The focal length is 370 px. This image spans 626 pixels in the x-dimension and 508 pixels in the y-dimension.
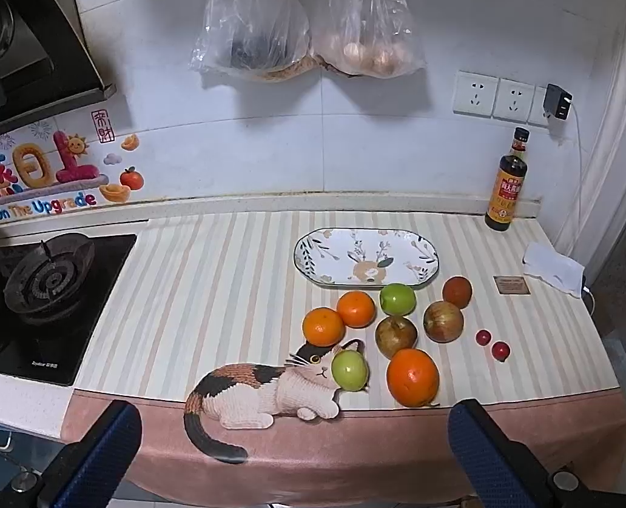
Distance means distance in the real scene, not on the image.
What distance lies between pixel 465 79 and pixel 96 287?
0.831 meters

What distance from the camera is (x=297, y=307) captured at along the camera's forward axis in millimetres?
622

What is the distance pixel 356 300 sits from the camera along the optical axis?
0.577m

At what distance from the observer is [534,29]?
0.518 meters

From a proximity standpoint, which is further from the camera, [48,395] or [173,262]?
[173,262]

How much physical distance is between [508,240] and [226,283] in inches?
23.83

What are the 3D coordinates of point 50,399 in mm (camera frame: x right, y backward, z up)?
(-443, -475, -234)

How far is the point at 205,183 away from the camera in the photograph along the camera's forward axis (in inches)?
30.89

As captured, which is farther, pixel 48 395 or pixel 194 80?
pixel 194 80

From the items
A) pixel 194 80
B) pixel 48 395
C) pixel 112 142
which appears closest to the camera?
pixel 48 395

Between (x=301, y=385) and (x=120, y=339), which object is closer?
(x=301, y=385)

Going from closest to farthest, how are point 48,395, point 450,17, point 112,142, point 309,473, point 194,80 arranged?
point 309,473
point 48,395
point 450,17
point 194,80
point 112,142

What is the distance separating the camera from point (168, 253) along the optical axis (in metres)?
0.732

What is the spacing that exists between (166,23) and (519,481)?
73.0 cm

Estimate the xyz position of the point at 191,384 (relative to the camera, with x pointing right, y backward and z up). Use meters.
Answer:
(-0.182, -0.512, -0.195)

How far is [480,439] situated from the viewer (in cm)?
8.7

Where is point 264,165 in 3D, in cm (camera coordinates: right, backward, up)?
(-9.9, -75.9, 18.7)

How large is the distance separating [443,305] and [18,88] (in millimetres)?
865

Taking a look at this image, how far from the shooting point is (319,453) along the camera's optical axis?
0.435 m

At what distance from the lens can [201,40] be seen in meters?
0.462

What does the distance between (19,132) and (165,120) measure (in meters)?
0.393

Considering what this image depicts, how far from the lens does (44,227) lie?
822 mm

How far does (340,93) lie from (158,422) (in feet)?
2.089
